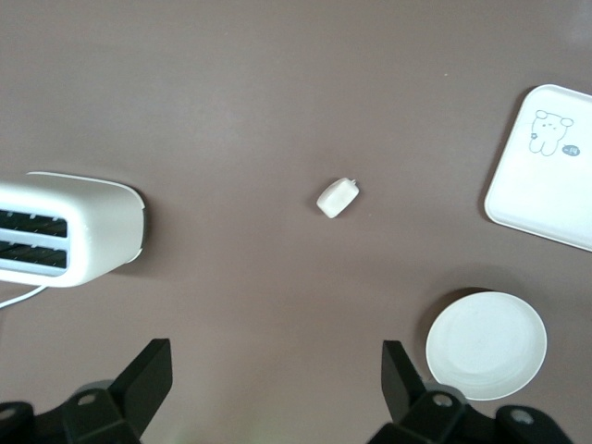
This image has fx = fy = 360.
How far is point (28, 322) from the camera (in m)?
0.65
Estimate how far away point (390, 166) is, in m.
0.58
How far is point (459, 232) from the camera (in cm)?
59.2
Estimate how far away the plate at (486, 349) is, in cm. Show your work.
Actual span ≈ 19.7 cm
Edges: (438, 317), (537, 373)
Span in pixels = √((537 − 438)² + (373 − 317)²) = 114 px
Distance = focal length × actual span / span in pixels = 360 × 19.7 / 114 = 62.2 cm
